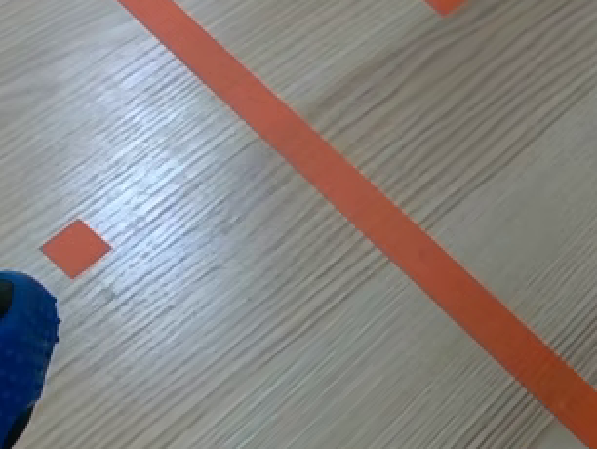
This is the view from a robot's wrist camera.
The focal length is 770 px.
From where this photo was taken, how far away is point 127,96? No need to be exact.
33 centimeters
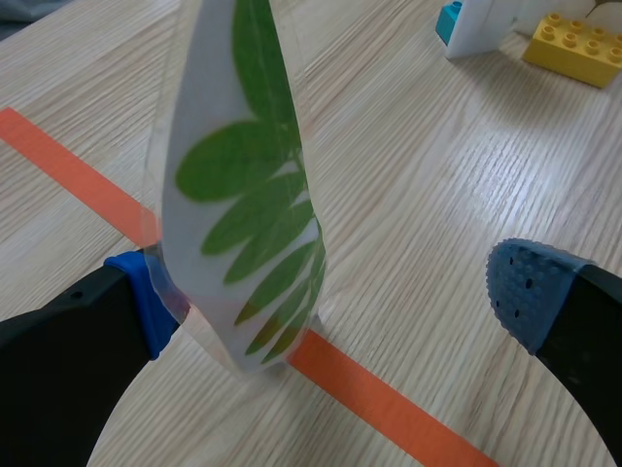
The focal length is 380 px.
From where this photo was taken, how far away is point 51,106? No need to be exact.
26 centimeters
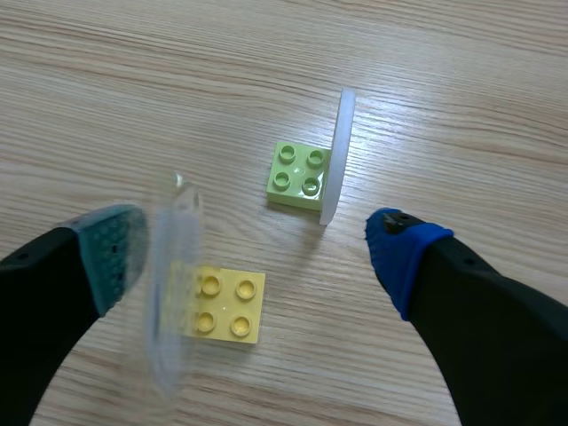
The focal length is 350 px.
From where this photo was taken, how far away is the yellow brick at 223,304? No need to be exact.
19 centimeters
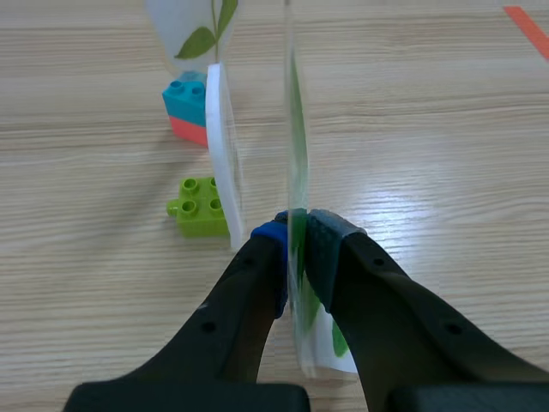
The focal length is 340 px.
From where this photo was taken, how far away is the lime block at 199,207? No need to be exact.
20 centimeters
